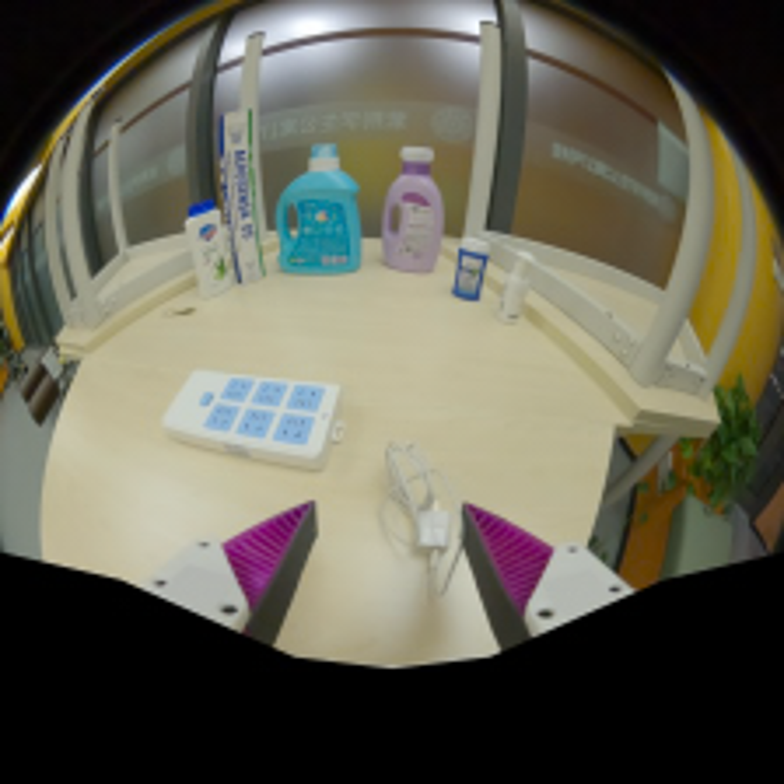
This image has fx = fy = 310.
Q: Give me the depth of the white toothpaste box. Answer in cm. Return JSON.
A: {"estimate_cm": 45.0}
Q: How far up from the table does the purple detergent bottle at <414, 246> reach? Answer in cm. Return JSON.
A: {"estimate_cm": 25.8}
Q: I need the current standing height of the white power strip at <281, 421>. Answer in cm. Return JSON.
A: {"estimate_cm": 3.1}
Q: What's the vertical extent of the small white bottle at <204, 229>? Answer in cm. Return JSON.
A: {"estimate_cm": 18.7}
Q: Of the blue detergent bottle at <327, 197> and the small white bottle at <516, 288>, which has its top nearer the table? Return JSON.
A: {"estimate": "small white bottle"}
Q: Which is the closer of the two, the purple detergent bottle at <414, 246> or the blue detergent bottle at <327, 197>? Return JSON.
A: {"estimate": "blue detergent bottle"}
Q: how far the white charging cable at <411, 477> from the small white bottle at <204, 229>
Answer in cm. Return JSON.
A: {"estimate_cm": 56.4}
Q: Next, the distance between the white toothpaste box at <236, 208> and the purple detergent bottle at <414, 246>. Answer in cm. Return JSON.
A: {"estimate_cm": 36.8}
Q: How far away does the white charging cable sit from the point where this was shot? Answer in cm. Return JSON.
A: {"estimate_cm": 28.4}
